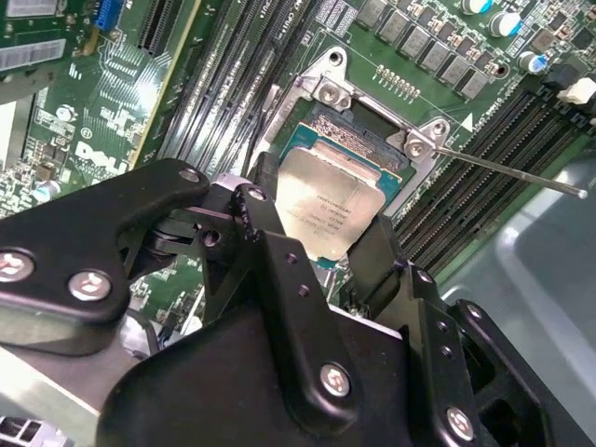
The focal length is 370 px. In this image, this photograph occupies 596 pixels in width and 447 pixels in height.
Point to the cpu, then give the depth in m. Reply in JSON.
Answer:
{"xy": [328, 208], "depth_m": 0.150}

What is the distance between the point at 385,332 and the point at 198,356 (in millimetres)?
50

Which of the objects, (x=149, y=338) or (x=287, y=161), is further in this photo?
(x=149, y=338)

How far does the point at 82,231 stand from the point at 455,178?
0.161 meters

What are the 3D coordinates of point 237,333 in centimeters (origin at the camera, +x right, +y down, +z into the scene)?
(-1.1, 2.2, 7.1)

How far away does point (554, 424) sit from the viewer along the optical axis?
0.276 ft

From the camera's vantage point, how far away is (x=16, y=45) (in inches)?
4.21

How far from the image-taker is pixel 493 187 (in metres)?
0.179

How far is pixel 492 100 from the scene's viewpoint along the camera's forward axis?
161 millimetres

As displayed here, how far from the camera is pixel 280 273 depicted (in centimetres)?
8.2

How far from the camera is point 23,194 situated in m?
0.194

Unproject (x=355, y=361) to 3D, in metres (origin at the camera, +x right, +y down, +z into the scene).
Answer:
(0.013, 0.030, 0.079)

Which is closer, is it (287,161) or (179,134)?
(287,161)

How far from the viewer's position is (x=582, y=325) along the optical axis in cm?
14.0

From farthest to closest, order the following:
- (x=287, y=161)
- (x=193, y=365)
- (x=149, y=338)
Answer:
1. (x=149, y=338)
2. (x=287, y=161)
3. (x=193, y=365)

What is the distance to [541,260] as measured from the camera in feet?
0.554

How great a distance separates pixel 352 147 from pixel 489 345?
0.098 metres

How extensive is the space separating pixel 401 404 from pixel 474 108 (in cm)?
13.7
